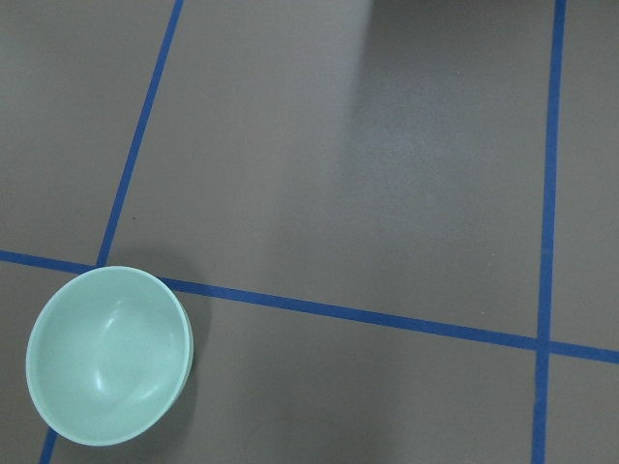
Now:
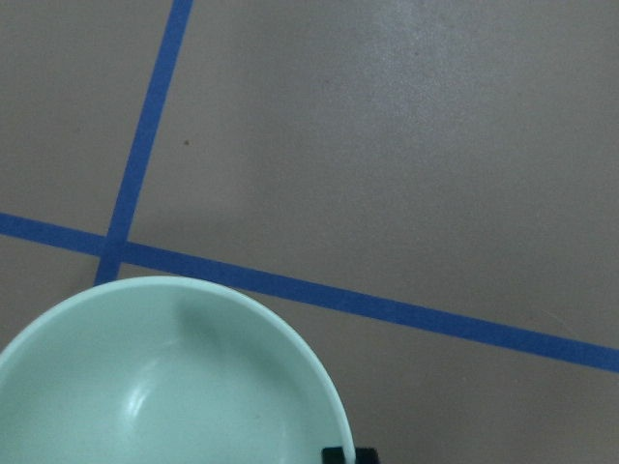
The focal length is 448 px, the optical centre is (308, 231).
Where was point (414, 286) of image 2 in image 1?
[240, 279]
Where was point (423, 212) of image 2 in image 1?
[245, 242]
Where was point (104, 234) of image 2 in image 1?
[94, 265]
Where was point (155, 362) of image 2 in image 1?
[112, 319]
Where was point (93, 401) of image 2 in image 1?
[82, 336]
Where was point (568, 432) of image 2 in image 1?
[314, 347]
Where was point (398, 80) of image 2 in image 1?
[235, 179]
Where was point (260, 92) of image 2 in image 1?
[169, 189]
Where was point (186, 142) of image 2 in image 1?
[133, 216]
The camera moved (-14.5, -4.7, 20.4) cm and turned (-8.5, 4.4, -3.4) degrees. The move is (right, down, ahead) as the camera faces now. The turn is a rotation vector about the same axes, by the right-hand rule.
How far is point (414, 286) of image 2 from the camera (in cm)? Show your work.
Same point in image 1: (240, 279)
Lens distortion: small
With the camera's turn undone = (240, 279) rotated by (8.5, -4.4, 3.4) degrees = (204, 207)
Disparity in x = 204 - 414 = -210 px
Pixels from centre = 204 - 308 = -104 px
Depth = (focal length * move right - pixels from centre * move ahead) / disparity = (448 * (-14.5) - (-104) * 20.4) / (-210) = (-6496 - (-2121.6)) / (-210) = -4374.4 / (-210) = 20.8 cm
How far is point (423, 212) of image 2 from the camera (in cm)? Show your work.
Same point in image 1: (245, 242)
Lens distortion: small
With the camera's turn undone = (245, 242) rotated by (8.5, -4.4, 3.4) degrees = (210, 170)
Disparity in x = 210 - 423 = -213 px
Pixels from centre = 210 - 308 = -98 px
Depth = (focal length * move right - pixels from centre * move ahead) / disparity = (448 * (-14.5) - (-98) * 20.4) / (-213) = (-6496 - (-1999.2)) / (-213) = -4496.8 / (-213) = 21.1 cm
